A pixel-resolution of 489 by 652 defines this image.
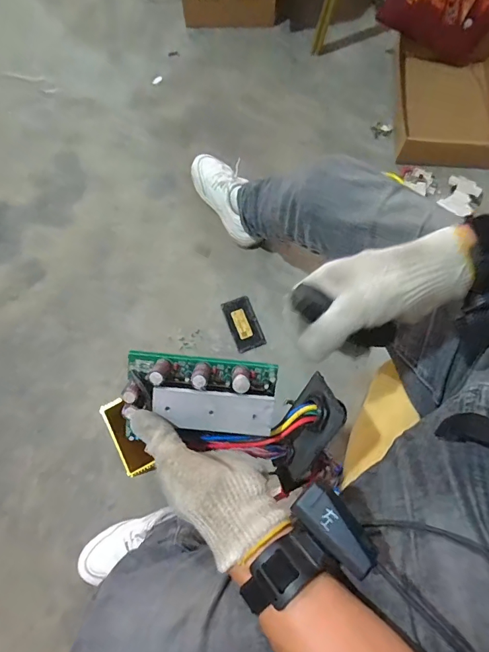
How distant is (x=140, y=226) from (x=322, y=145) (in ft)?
1.61

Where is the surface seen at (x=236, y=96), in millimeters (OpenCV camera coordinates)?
(-20, -567, 1002)

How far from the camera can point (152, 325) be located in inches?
34.06

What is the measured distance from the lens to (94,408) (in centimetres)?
82.7

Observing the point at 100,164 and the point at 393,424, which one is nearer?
the point at 393,424

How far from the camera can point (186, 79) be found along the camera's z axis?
1.01m

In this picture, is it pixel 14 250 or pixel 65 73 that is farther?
pixel 65 73

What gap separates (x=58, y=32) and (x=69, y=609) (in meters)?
1.32

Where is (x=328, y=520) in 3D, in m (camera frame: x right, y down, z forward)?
(0.064, 0.146, 0.305)

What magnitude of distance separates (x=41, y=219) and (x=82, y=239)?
14.0cm

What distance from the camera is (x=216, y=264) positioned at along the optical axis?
902 mm

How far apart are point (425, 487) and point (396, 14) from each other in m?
1.01

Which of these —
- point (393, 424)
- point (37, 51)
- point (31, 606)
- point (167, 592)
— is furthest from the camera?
point (37, 51)

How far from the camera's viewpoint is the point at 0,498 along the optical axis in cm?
77.8

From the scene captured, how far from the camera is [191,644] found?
0.30m

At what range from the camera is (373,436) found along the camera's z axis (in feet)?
1.67

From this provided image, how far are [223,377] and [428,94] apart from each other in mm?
1290

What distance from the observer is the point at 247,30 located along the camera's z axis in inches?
40.29

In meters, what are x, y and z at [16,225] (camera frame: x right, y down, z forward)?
(-0.528, -0.233, 0.936)

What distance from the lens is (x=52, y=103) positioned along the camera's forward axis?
98.5 cm

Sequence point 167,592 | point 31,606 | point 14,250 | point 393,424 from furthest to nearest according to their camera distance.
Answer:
point 14,250
point 31,606
point 393,424
point 167,592

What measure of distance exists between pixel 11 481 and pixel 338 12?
1.31 m

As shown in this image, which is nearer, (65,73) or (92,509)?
(92,509)
